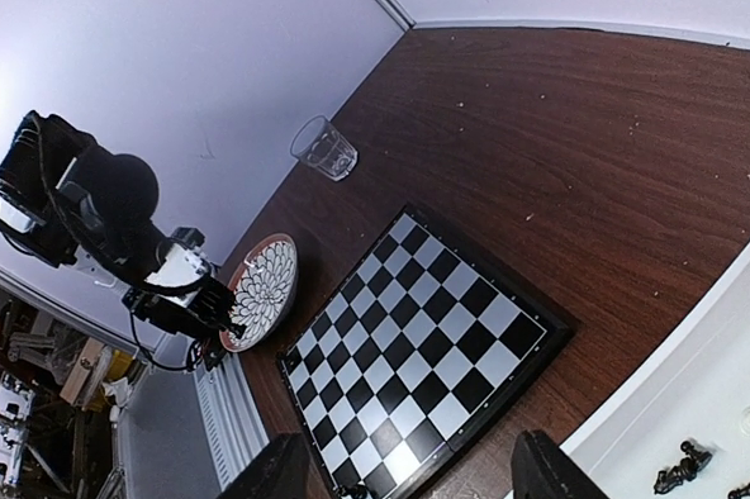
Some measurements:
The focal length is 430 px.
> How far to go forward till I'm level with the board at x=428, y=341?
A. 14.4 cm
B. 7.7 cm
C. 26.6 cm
C
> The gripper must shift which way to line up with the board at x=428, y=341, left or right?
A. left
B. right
B
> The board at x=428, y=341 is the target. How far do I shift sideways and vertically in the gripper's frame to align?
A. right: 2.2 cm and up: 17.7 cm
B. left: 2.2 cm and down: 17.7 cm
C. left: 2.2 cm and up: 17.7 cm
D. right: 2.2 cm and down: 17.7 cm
D
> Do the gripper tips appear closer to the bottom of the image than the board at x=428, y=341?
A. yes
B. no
A
